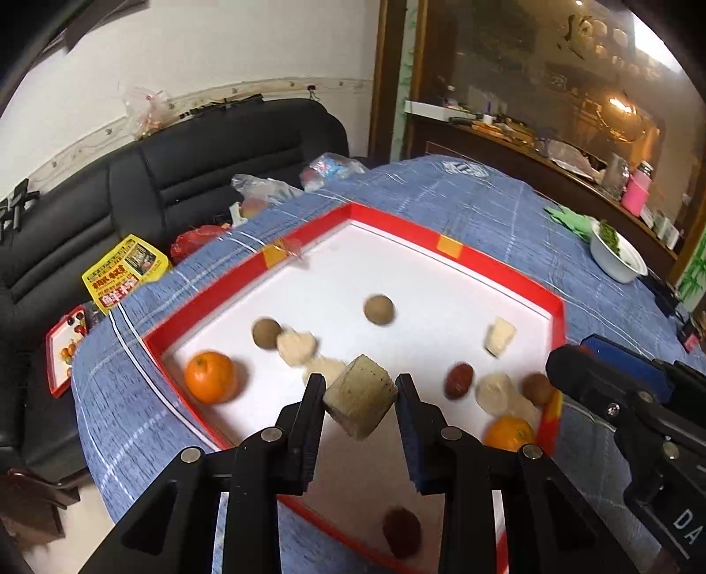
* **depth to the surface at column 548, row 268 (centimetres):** 30
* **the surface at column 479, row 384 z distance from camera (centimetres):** 17
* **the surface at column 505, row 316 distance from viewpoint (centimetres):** 23
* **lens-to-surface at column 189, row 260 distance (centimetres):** 24
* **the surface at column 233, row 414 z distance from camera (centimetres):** 15
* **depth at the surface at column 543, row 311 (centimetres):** 23
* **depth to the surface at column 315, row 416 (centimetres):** 9
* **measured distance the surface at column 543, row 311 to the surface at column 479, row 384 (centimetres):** 14
